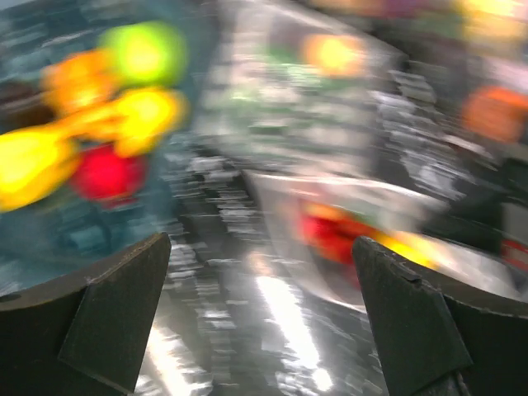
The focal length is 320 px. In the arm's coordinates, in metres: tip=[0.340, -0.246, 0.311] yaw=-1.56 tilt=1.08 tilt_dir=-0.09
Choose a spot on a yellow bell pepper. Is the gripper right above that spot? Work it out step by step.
Yellow bell pepper: at (39, 160)
Spot straight below the gripper: (219, 259)
Error right in the picture ≈ -0.219 m
Error up in the picture ≈ 0.110 m
Picture right, in the arm's axes = (cos(yaw), sin(yaw)) = (cos(-1.56), sin(-1.56)) = (0.011, -1.000)
Picture up, in the arm's axes = (-sin(yaw), cos(yaw)) = (1.000, 0.011)
Move = error right · picture right + error up · picture up = -0.219 · (0.011, -1.000) + 0.110 · (1.000, 0.011) = (0.108, 0.220) m
Goal = tip + move = (0.340, -0.246) + (0.108, 0.220) = (0.448, -0.026) m
Distance to move = √(0.108² + 0.220²) = 0.245 m
Lined up (within 0.02 m)? 0.245 ≥ 0.02, so no
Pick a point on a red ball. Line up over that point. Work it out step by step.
Red ball: at (105, 176)
Spot straight below the gripper: (219, 259)
Error right in the picture ≈ -0.139 m
Error up in the picture ≈ 0.090 m
Picture right, in the arm's axes = (cos(yaw), sin(yaw)) = (cos(-1.56), sin(-1.56)) = (0.011, -1.000)
Picture up, in the arm's axes = (-sin(yaw), cos(yaw)) = (1.000, 0.011)
Move = error right · picture right + error up · picture up = -0.139 · (0.011, -1.000) + 0.090 · (1.000, 0.011) = (0.088, 0.140) m
Goal = tip + move = (0.340, -0.246) + (0.088, 0.140) = (0.428, -0.106) m
Distance to move = √(0.088² + 0.140²) = 0.165 m
Lined up before the move (within 0.02 m)? 0.165 ≥ 0.02, so no
